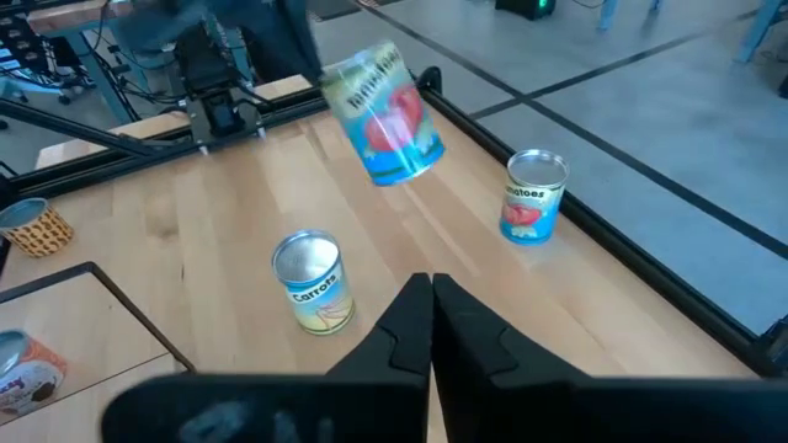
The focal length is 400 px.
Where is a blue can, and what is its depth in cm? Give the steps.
Location: (537, 167)
Opposite edges: (528, 243), (540, 151)
Apparent size = √((540 − 528)² + (243 − 151)²) = 93 px
True size ≈ 11.4 cm
Distance = focal length × true size ÷ apparent size = 400 × 11.4 ÷ 93 = 49.0 cm
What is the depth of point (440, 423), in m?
0.36
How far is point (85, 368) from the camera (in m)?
0.43
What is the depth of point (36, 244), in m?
0.55
